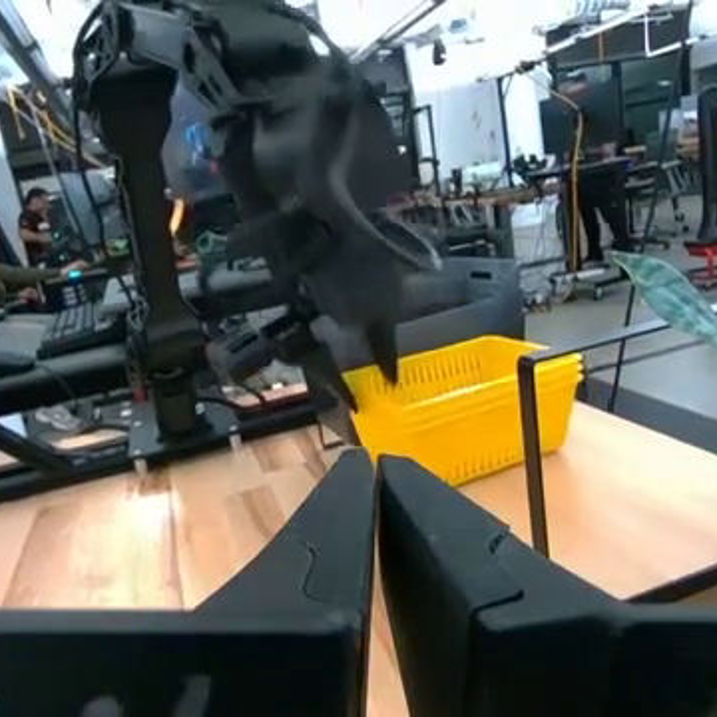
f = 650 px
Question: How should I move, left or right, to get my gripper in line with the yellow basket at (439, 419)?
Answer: Right

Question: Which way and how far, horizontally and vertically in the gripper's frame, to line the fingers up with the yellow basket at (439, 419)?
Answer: 7.0 centimetres right / 13.6 centimetres down

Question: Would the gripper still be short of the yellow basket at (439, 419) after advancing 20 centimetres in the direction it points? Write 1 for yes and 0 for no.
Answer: 1

